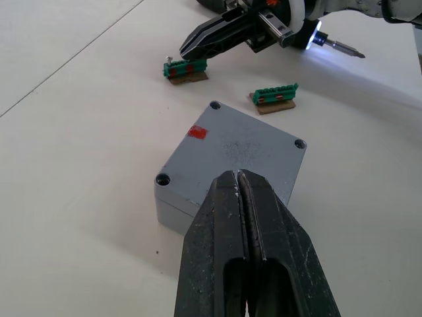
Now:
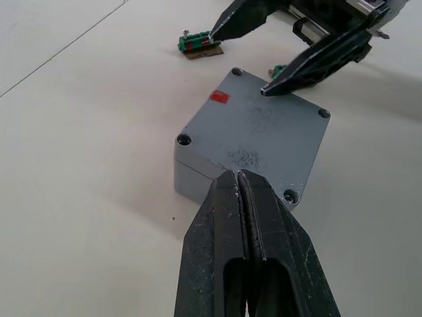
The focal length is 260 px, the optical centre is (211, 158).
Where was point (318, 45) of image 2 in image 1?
moved
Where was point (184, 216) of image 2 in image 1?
[167, 249]
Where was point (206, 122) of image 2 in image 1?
[186, 160]
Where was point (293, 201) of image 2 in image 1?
hidden
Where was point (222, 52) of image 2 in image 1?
[207, 78]
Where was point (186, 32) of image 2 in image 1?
[169, 58]
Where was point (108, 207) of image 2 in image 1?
[92, 242]
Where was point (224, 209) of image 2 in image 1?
on the gripper
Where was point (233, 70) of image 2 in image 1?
[211, 103]
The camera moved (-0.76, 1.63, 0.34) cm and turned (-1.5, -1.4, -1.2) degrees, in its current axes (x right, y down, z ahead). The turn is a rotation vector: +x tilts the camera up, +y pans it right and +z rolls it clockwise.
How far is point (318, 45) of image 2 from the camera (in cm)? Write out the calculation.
Same point in image 1: it moved, so can't triangulate
Depth by eye ≈ 15.3 cm
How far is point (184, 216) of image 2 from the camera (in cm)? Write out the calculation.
Same point in image 1: (167, 249)
Lens distortion: small
With the camera's turn undone = (167, 249) rotated by (1.5, 1.4, 1.2) degrees = (172, 240)
Disparity in y = 240 - 216 = 24 px
Pixels from centre = 240 - 158 = 82 px
Depth = (focal length · move down - pixels from centre · move ahead) / disparity = (260 · 1.63 - 82 · 0.34) / 24 = (423.8 - 27.88) / 24 = 395.92 / 24 = 16.5 cm
